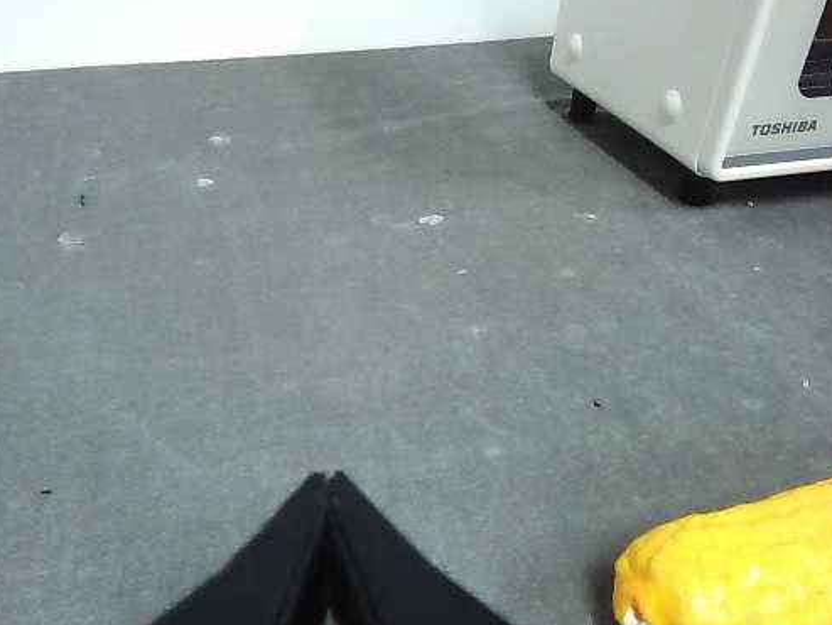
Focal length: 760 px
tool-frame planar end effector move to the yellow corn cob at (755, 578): right 11.0 centimeters / down 5.6 centimeters
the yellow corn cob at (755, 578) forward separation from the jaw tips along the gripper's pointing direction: 6.0 centimeters
